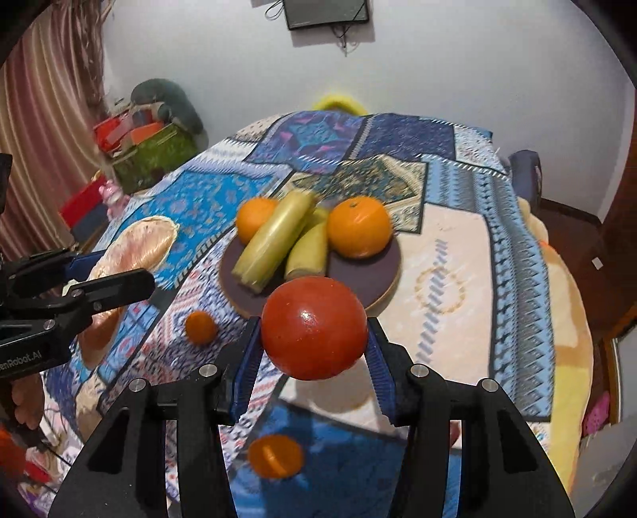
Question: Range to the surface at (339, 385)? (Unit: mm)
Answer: 176

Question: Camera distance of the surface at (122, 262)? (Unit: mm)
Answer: 115

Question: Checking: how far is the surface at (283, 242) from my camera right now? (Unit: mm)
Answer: 228

